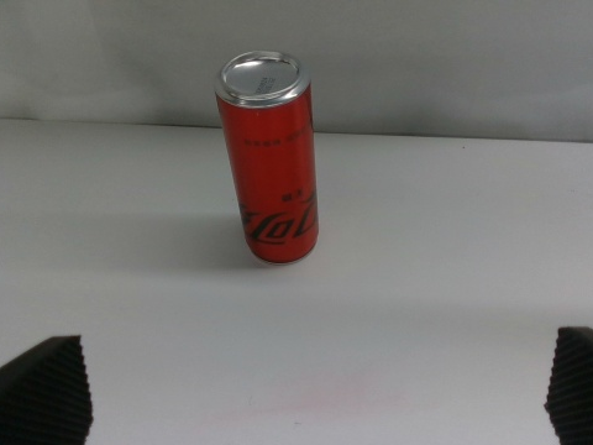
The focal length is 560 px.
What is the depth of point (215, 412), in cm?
34.3
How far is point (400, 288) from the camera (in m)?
0.398
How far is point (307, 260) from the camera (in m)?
0.423
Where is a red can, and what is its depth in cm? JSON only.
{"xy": [264, 99], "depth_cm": 31.7}
